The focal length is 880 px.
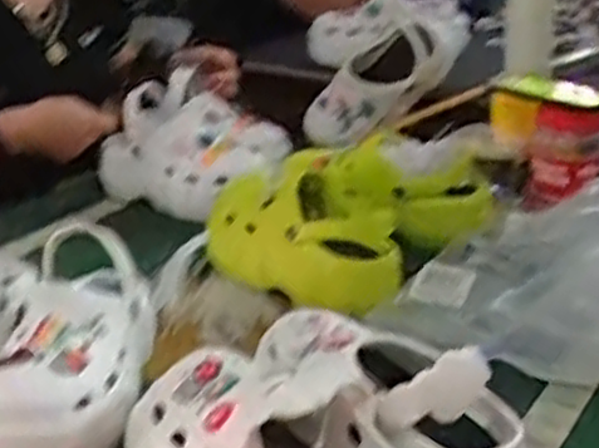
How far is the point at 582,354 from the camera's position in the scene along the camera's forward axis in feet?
2.551

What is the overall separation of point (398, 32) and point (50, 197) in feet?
1.925

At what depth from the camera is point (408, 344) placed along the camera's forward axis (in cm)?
69.5

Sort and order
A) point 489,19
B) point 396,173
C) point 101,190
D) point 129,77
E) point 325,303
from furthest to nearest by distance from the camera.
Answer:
point 489,19 → point 129,77 → point 101,190 → point 396,173 → point 325,303

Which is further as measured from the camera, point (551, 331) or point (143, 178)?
point (143, 178)

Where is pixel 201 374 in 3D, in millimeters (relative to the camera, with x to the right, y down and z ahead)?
(-76, 116, 678)

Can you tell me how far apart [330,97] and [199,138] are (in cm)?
25.9

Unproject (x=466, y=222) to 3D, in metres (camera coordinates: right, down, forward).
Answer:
(0.195, -0.001, 1.021)

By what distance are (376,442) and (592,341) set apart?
0.281 metres

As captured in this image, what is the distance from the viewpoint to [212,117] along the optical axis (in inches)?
49.88

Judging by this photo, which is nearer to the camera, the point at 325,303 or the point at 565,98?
the point at 325,303

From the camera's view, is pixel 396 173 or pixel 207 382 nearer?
pixel 207 382

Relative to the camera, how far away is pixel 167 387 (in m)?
0.676

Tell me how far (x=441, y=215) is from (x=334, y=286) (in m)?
0.190

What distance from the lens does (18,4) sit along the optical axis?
4.298ft

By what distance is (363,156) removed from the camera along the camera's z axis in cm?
107.3

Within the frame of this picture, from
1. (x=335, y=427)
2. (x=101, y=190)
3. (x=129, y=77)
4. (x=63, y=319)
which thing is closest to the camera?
(x=335, y=427)

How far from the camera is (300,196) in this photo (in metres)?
0.964

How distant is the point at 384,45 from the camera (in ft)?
4.334

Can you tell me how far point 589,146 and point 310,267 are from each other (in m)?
0.461

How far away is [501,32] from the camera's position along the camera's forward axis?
59.12 inches

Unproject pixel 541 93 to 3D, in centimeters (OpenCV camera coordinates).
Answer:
(33.1, -17.8, 119.5)

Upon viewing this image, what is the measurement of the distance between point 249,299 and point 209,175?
0.657 feet
